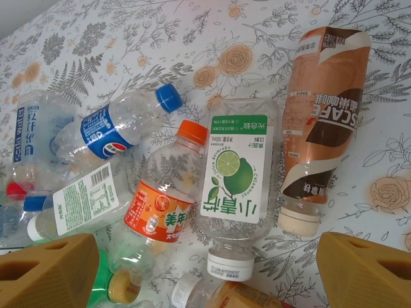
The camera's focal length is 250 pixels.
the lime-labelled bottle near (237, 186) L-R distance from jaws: right by 26 mm
